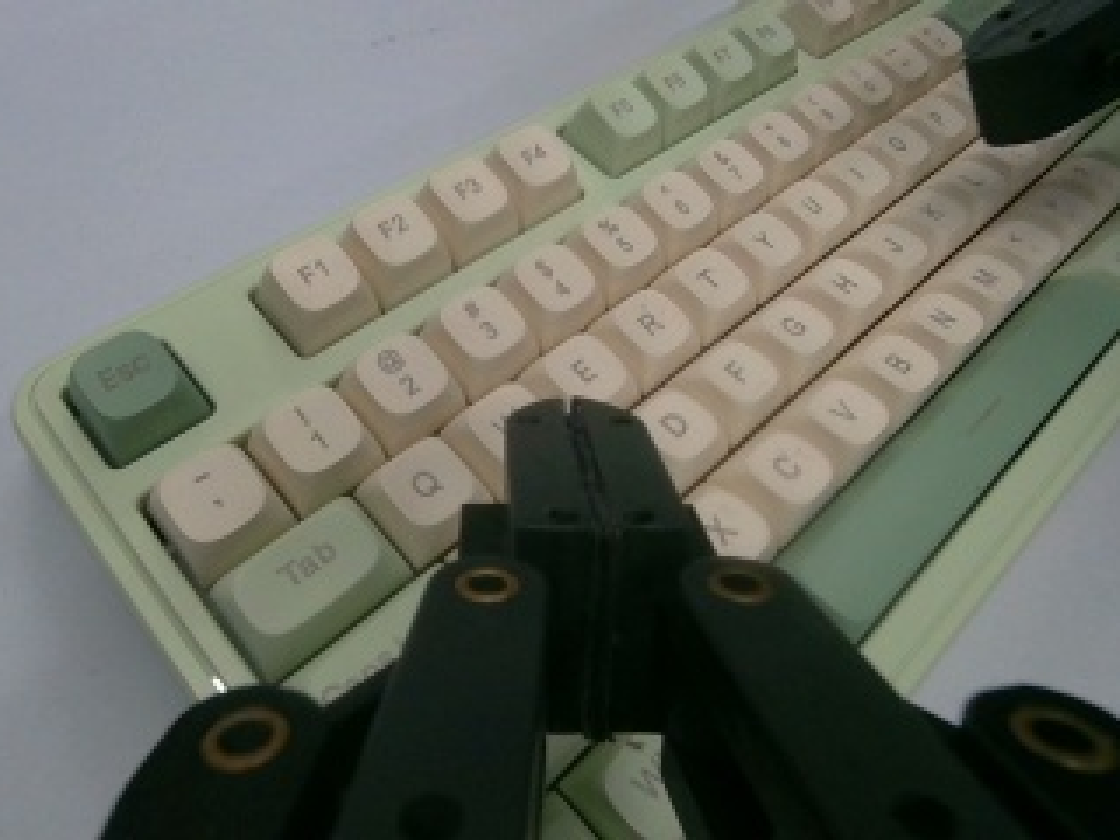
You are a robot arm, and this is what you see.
- How wide is the green Esc key, for grasping purposes? Use m.
- around 0.019 meters
- camera to the keyboard distance pls
Use m.
- around 0.165 meters
